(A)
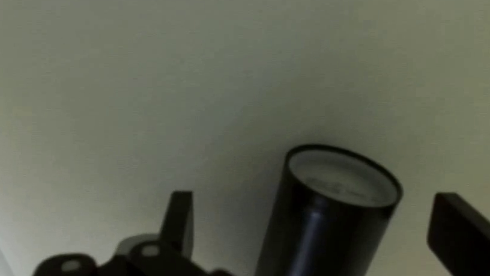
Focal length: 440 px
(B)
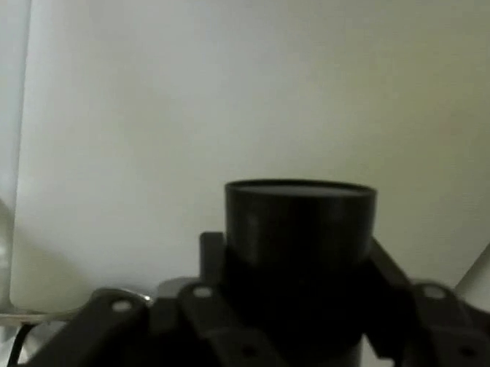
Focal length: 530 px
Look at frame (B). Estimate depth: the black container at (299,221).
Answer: ~5.3 inches
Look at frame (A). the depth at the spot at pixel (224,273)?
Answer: ~3.8 inches
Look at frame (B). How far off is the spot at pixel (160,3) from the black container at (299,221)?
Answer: ~6.4 inches
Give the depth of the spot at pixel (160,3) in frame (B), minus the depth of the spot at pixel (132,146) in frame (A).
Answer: 4.3 inches
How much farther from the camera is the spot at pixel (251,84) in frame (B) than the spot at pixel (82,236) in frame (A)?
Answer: 4.9 inches
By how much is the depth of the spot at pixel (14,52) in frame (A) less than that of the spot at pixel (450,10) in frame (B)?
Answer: 5.6 inches
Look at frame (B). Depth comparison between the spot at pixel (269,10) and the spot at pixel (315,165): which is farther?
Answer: the spot at pixel (315,165)
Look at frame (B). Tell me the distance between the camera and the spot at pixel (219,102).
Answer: ~11.2 inches
